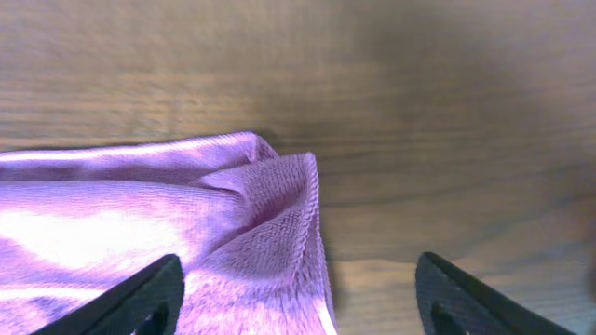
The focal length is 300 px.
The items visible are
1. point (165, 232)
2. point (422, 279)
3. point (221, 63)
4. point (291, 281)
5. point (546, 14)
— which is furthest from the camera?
point (546, 14)

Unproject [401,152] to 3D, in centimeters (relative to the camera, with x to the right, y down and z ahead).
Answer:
(6.3, -0.8, 17.7)

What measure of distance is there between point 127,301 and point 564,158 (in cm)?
23.8

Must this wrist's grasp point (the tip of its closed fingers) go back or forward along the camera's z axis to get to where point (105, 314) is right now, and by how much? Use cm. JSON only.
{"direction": "back", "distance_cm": 3.3}

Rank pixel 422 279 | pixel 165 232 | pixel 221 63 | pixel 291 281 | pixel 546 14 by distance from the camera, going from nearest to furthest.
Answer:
pixel 422 279 → pixel 291 281 → pixel 165 232 → pixel 221 63 → pixel 546 14

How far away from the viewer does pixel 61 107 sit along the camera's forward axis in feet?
0.546

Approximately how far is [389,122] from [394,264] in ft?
0.268

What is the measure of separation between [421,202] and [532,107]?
9.7 centimetres

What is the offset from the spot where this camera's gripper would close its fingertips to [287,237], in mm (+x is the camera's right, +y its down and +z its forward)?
(-3, -4, 36)

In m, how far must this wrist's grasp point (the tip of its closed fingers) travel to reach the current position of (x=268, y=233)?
0.041

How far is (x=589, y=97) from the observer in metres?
0.192

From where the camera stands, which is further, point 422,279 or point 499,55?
point 499,55

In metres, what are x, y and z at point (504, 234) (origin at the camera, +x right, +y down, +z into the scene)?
(0.121, 0.040, 0.174)

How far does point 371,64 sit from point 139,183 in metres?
0.148

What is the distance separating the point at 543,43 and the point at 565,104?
0.043 meters

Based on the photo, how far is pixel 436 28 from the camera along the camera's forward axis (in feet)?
0.630

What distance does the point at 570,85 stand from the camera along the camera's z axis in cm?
19.2

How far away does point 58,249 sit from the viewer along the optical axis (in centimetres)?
14.7

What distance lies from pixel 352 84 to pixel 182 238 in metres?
0.129

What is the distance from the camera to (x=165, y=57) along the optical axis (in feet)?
0.576

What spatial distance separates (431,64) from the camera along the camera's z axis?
0.616 feet

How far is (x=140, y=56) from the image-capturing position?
175 millimetres

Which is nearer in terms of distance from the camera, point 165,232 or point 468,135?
point 165,232

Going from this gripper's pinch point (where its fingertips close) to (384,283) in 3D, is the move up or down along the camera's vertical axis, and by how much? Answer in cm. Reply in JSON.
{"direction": "down", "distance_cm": 2.9}

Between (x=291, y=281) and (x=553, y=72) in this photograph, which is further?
(x=553, y=72)

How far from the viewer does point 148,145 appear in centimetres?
16.6

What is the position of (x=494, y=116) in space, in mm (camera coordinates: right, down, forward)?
(123, -31, 185)
